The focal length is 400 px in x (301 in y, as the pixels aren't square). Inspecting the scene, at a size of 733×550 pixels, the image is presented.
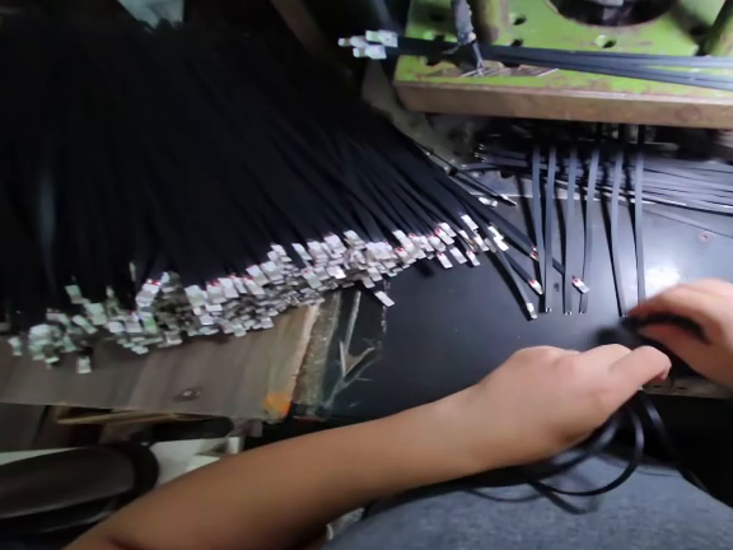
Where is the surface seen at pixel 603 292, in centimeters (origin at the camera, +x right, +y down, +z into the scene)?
(18.4, 1.5, 28.4)

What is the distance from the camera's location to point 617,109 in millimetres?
231

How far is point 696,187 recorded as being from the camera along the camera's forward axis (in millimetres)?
291

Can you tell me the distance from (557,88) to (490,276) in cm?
17.9

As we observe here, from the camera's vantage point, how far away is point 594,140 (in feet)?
1.030

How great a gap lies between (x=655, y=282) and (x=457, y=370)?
0.633ft

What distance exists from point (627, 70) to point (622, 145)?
0.100 metres

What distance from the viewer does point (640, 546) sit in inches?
5.43

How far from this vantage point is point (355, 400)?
1.083 ft

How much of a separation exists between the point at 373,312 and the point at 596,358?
0.202 metres

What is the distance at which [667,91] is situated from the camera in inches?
8.30

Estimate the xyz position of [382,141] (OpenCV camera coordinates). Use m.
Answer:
(0.017, -0.151, 0.383)

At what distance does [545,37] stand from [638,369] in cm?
28.5

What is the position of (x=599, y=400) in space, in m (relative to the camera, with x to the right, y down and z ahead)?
(0.109, 0.084, 0.168)

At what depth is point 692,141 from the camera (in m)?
0.289

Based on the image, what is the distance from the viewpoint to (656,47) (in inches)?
8.89

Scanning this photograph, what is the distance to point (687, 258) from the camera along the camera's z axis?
27.4cm
